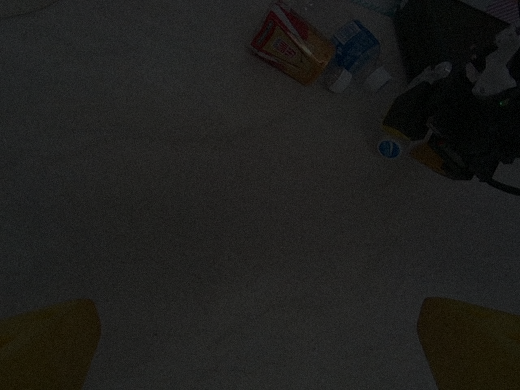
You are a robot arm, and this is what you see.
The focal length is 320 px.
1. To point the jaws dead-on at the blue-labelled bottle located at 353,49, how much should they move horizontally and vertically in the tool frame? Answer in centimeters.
You point straight at the blue-labelled bottle located at 353,49 after moving 12.4 cm right and 6.4 cm up.
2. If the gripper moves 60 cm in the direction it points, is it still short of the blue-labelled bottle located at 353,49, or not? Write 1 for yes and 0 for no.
0
